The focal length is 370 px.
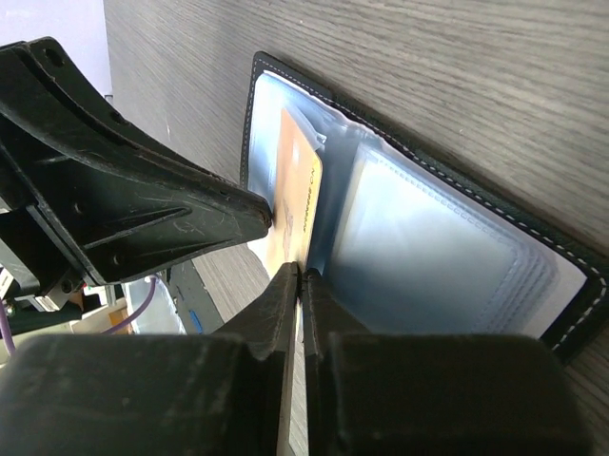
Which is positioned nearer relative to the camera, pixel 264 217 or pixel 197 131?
pixel 264 217

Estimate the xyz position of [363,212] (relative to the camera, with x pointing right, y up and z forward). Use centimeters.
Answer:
(1.9, 0.5, 12.1)

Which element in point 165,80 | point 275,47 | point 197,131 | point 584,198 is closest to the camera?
point 584,198

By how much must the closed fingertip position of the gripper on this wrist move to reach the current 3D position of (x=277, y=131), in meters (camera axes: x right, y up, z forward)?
(-0.009, 0.058, 0.006)

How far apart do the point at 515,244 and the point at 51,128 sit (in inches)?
6.02

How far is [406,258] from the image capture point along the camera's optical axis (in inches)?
4.33

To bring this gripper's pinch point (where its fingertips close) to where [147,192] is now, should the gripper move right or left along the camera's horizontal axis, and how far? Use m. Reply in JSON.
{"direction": "left", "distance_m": 0.065}

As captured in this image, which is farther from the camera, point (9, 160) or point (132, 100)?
point (132, 100)

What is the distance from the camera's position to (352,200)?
12.4 centimetres

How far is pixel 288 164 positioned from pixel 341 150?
28 mm

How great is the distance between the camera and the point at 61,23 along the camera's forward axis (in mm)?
547

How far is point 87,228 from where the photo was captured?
6.32 inches

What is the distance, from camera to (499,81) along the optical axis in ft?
0.285

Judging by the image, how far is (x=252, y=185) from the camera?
188mm

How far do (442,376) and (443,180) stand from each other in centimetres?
7.5

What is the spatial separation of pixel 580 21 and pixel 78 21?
2.230 ft

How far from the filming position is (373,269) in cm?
12.3

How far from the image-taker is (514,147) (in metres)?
0.086

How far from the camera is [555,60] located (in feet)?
0.251

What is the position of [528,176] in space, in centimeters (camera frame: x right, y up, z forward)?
(5.1, 1.2, 8.5)

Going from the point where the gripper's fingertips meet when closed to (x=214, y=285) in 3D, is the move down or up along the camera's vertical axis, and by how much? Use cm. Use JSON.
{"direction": "down", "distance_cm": 2.9}

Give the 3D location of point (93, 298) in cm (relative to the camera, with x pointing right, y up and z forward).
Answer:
(-81.9, -27.5, 142.6)

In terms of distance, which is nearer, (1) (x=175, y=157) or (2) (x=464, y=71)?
(2) (x=464, y=71)

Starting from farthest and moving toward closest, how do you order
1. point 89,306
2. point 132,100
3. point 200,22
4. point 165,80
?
point 89,306
point 132,100
point 165,80
point 200,22

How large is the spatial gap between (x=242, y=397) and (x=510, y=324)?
0.242ft

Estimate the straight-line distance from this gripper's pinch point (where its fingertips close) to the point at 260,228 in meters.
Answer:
0.033
